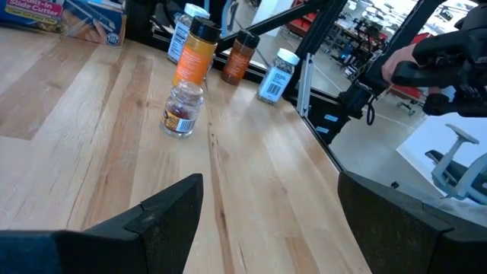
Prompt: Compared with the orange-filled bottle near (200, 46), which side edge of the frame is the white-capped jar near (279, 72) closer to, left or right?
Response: Right.

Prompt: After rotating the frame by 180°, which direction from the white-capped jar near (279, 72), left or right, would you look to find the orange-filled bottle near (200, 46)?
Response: Right.

